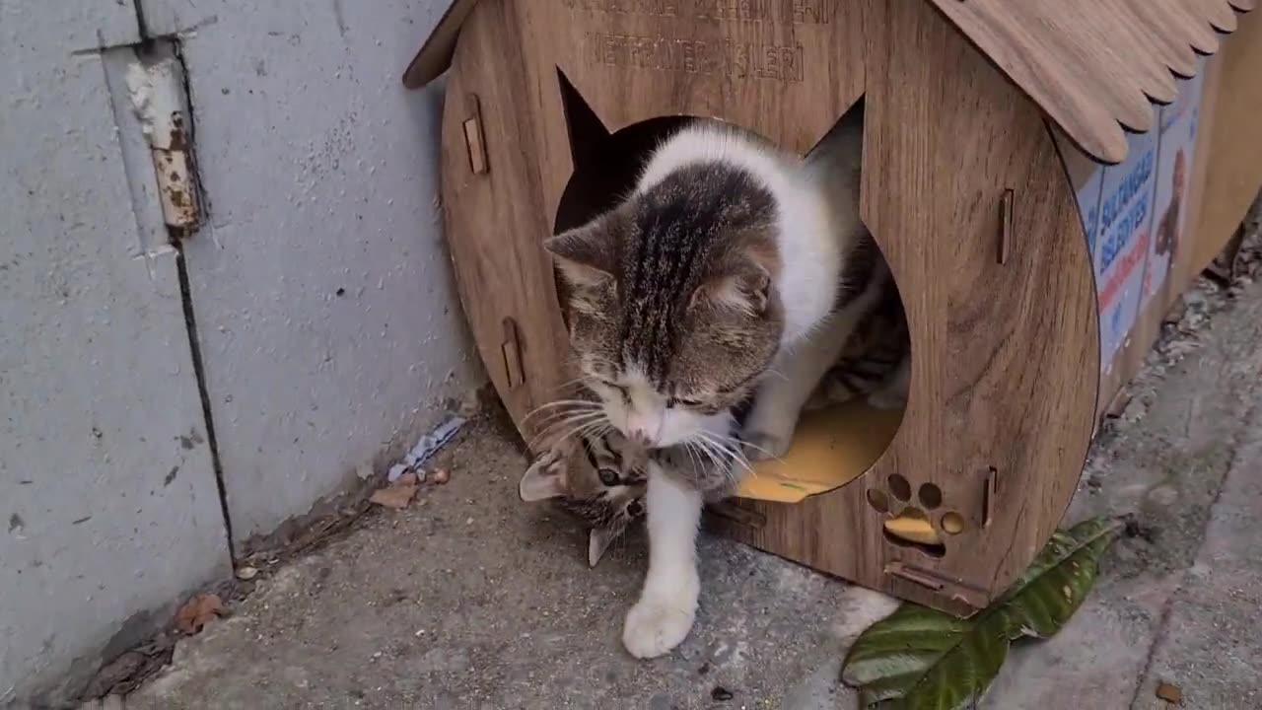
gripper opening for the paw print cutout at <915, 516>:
0.054m.
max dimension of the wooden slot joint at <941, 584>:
0.061m.
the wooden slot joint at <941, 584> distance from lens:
0.870m.
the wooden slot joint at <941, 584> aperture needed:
0.012m.
